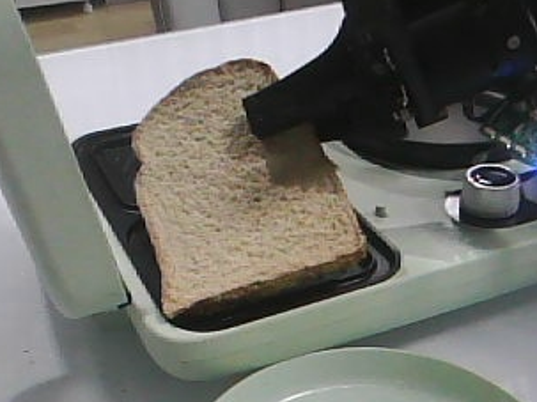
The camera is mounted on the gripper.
**Question:** Give your best guess for how wide the bread is. I need it in cm. A rough figure will do. Write numbers in words.
**Answer:** Ten centimetres

